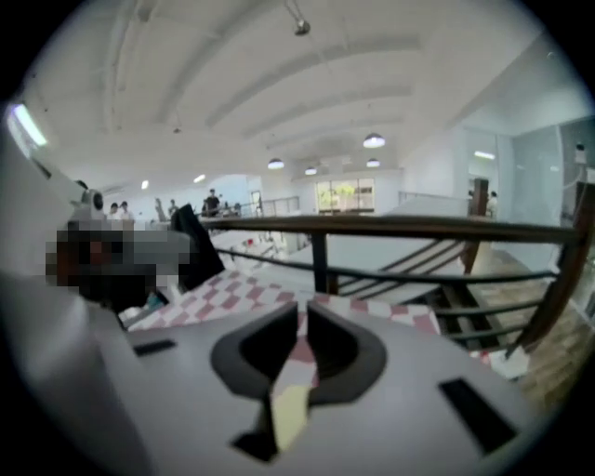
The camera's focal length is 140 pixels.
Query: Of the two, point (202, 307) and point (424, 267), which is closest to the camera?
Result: Point (202, 307) is nearer the lens.
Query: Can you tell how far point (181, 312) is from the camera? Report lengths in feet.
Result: 1.4 feet.
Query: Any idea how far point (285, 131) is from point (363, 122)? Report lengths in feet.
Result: My estimate is 8.6 feet.
